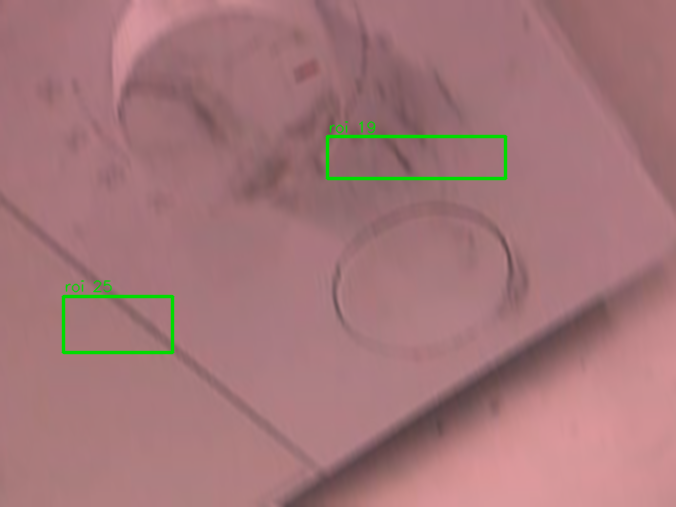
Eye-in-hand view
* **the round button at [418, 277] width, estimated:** 1.4 inches
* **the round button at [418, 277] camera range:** 9.8 inches
